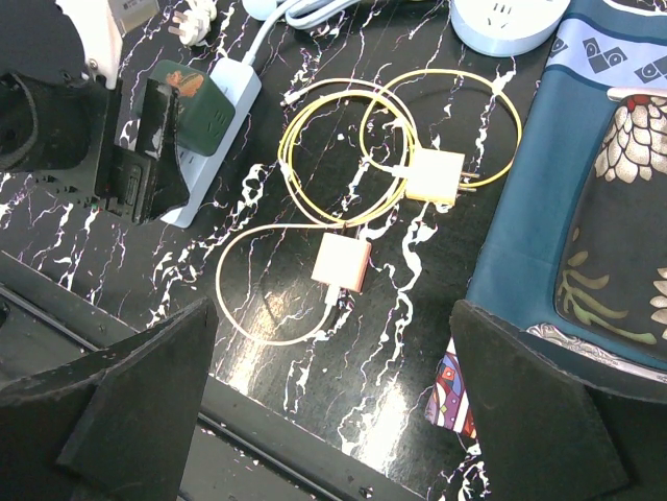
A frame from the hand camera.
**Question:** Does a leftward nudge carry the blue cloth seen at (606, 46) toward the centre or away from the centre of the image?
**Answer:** toward the centre

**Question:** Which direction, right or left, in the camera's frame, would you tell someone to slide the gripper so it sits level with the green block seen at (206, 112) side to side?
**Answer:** left

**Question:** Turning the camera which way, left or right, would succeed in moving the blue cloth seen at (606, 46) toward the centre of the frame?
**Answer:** right

